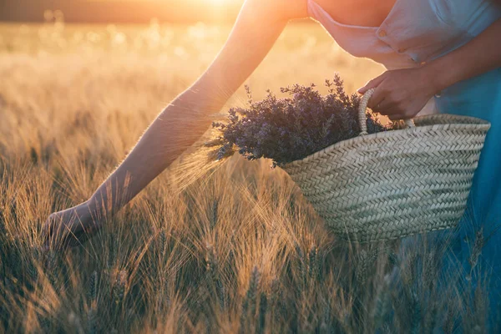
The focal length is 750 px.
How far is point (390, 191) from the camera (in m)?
1.50
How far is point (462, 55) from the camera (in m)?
1.52
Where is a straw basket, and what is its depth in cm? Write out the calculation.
Location: (393, 177)
Opposite edges: (308, 199), (478, 155)
Size in pixels = √((478 - 308)² + (199 - 155)²) = 176 px
Real size ≈ 35.4 cm
Distance = focal length × real size / size in pixels = 750 × 35.4 / 176 = 150.9 cm
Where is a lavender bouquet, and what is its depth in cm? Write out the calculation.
Location: (292, 123)
Opposite edges: (205, 144), (372, 113)
Size in pixels = √((372 - 205)² + (144 - 113)²) = 170 px
Real size ≈ 35.1 cm
Distance = focal length × real size / size in pixels = 750 × 35.1 / 170 = 154.9 cm
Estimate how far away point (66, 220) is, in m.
1.54
